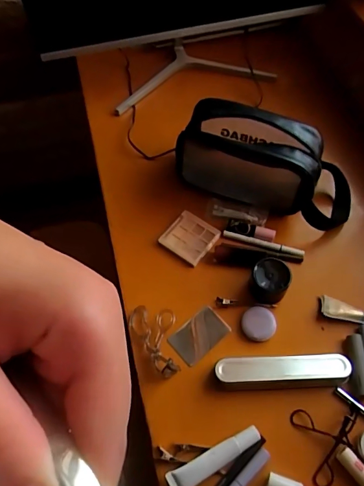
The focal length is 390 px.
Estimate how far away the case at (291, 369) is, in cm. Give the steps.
Edge pixels: (214, 373), (352, 368)
True size ≈ 17.6 cm
Size in pixels = √((352 − 214)² + (373 − 368)²) = 138 px
Distance = focal length × true size / size in pixels = 390 × 17.6 / 138 = 49.7 cm
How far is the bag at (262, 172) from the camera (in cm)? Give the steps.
Edge pixels: (179, 133), (350, 191)
True size ≈ 27.2 cm
Size in pixels = √((350 − 179)² + (191 − 133)²) = 181 px
Distance = focal length × true size / size in pixels = 390 × 27.2 / 181 = 58.6 cm
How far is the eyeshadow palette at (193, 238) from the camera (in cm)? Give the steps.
Edge pixels: (170, 224), (209, 251)
True size ≈ 7.2 cm
Size in pixels = √((209 − 170)² + (251 − 224)²) = 47 px
Distance = focal length × true size / size in pixels = 390 × 7.2 / 47 = 59.7 cm
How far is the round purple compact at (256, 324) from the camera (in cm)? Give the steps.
Edge pixels: (258, 305), (258, 342)
True size ≈ 5.0 cm
Size in pixels = 342 − 305 = 37 px
Distance = focal length × true size / size in pixels = 390 × 5.0 / 37 = 52.7 cm
